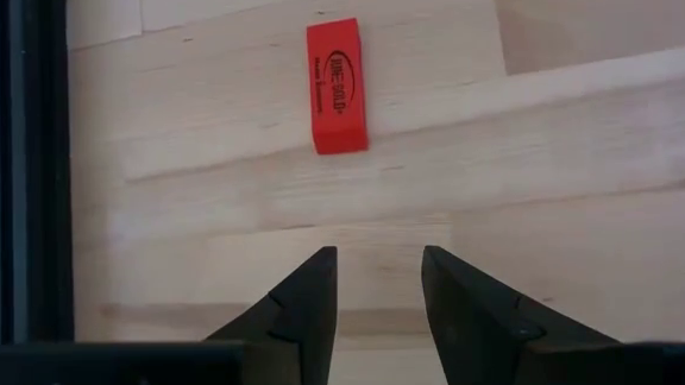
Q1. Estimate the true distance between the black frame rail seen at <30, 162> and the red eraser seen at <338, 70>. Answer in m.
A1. 0.133

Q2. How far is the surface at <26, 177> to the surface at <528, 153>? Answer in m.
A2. 0.196

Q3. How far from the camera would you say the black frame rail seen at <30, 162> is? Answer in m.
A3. 0.159

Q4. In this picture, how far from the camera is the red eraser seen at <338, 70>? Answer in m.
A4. 0.141

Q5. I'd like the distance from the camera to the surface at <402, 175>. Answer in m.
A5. 0.139

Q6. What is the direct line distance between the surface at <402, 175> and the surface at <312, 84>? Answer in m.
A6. 0.047

